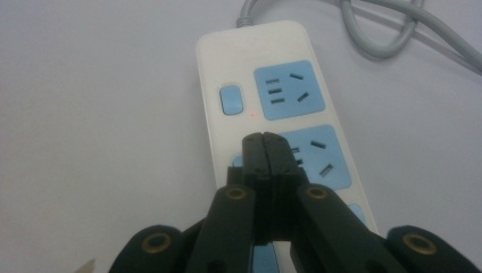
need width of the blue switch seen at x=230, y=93 approximately 1.1 centimetres
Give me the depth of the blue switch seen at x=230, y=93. approximately 14.0 centimetres
